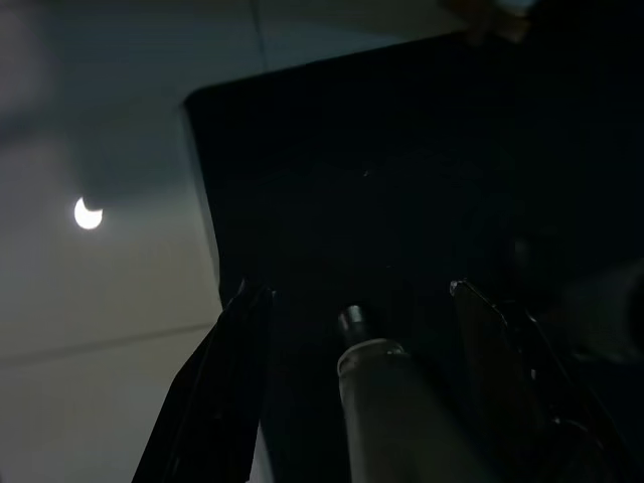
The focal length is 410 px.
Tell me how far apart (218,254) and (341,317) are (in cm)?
21.4

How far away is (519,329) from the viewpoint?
3.16 inches

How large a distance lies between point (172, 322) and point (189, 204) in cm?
18.6

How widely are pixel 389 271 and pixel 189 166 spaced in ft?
1.15

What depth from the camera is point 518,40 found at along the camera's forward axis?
0.63 meters

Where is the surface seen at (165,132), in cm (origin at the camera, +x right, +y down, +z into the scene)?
(-26.4, -16.2, 63.2)

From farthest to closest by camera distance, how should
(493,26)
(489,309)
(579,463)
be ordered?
1. (493,26)
2. (489,309)
3. (579,463)

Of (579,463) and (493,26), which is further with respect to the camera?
(493,26)

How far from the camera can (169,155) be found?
0.63m

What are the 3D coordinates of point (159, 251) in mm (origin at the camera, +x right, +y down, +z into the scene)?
(-272, 24, 630)

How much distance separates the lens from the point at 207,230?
632 millimetres

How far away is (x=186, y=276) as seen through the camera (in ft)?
2.07

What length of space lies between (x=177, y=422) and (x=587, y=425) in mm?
63

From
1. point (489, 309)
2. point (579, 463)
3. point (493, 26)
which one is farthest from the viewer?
point (493, 26)

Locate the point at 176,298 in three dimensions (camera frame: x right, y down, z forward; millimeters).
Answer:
(-245, 97, 629)

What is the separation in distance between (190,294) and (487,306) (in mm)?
602

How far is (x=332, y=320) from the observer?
0.63 meters

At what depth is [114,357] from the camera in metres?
0.63

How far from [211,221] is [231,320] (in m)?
0.57

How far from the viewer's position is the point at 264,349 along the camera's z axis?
8.8 cm

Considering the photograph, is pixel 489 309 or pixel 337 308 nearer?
pixel 489 309

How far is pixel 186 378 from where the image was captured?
0.237 feet

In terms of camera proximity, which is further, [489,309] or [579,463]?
[489,309]
